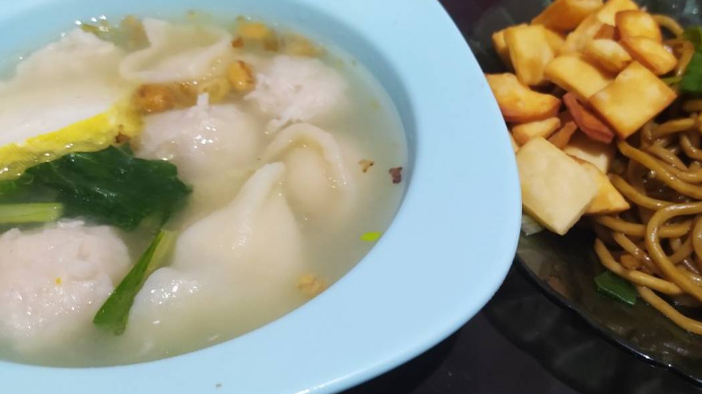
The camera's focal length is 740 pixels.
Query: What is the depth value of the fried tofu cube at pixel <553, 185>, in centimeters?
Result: 24.9
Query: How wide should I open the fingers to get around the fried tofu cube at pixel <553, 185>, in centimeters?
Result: 3.1
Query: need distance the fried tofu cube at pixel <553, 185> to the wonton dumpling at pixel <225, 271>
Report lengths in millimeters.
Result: 109
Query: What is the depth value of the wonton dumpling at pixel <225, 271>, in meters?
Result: 0.212
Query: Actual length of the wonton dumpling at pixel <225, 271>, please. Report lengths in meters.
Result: 0.059
